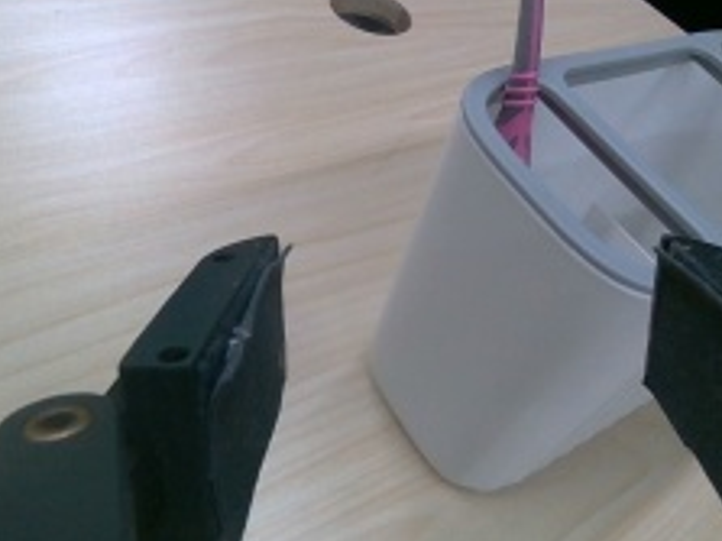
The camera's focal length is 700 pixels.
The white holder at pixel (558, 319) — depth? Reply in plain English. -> The white holder at pixel (558, 319) lies at roughly 6.2 inches from the camera.
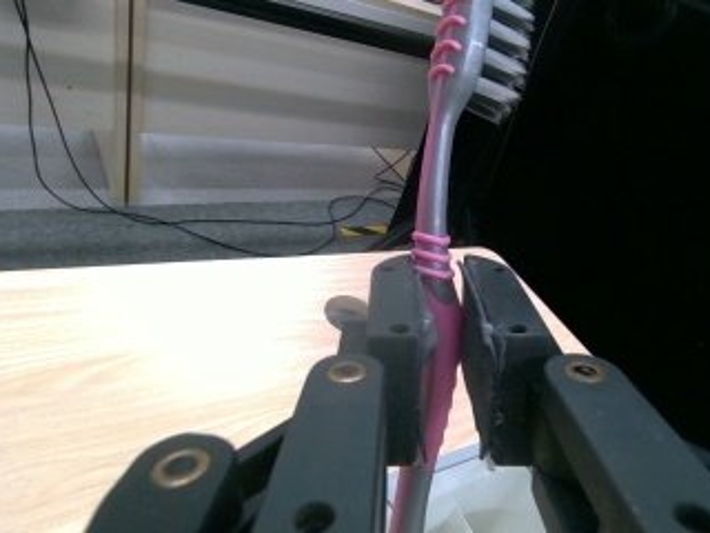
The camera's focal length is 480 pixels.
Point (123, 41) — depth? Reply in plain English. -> Point (123, 41) lies at roughly 47.6 inches from the camera.
